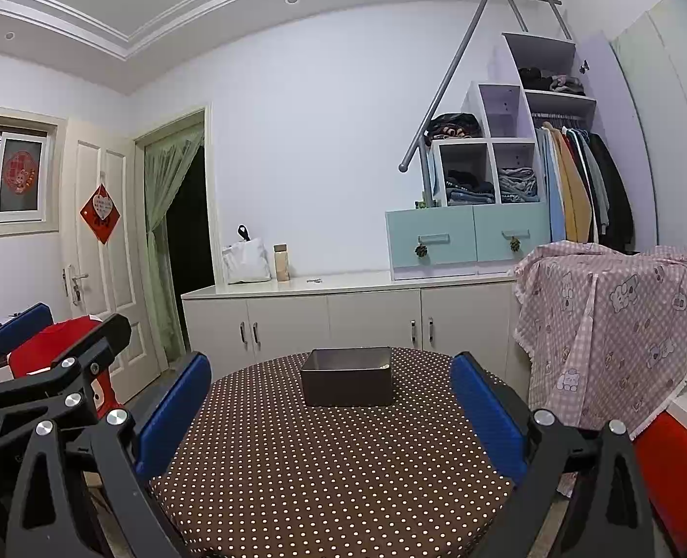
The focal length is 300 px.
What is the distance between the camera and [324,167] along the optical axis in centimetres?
160.5

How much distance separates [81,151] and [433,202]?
84.34 inches

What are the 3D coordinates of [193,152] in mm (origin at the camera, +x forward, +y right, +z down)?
(1939, -1119, -947)

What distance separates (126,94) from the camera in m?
1.809

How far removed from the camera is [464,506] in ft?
0.729

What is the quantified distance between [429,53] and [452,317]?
1.505m

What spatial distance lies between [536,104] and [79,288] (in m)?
2.731

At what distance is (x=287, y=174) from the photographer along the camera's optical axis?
165.4 cm

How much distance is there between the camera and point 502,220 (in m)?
1.121

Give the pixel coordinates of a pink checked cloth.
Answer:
(614,320)

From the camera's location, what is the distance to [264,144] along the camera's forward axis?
1.662 metres

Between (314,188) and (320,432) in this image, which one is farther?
(314,188)

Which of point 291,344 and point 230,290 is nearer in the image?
point 291,344

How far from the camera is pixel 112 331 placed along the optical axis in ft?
0.378

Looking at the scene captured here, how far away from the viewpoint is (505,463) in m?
0.071

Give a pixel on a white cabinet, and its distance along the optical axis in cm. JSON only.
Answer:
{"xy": [331, 320], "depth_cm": 122.5}

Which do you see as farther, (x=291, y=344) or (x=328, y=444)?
(x=291, y=344)

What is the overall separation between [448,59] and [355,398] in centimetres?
184.4

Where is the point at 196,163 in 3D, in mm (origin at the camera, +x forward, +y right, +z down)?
(2009, -1123, -883)
